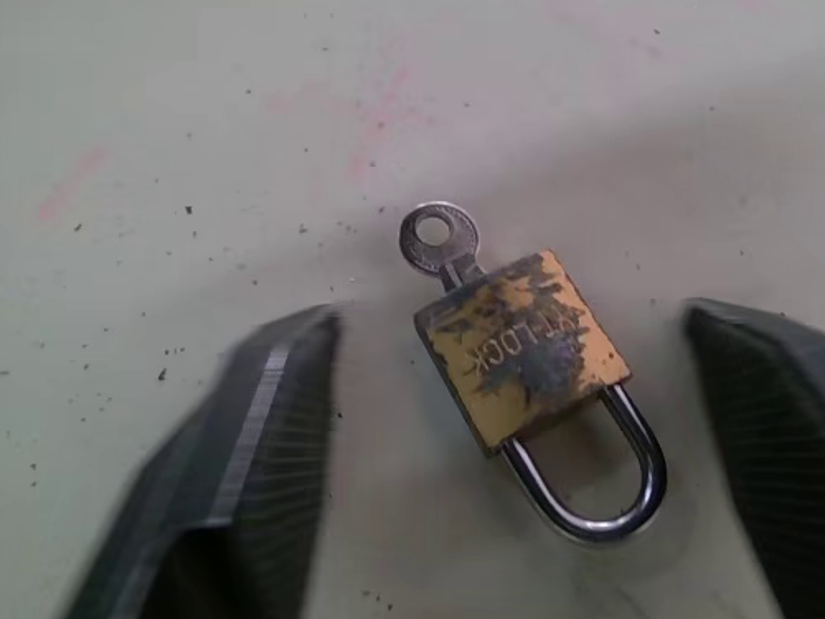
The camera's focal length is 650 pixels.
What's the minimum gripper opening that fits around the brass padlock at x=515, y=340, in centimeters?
The brass padlock at x=515, y=340 is roughly 2.4 cm across.
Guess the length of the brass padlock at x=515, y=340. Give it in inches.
The physical length of the brass padlock at x=515, y=340 comes to roughly 2.4 in.
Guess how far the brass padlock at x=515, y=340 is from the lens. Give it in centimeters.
In this image, the depth of the brass padlock at x=515, y=340 is roughly 9.5 cm.
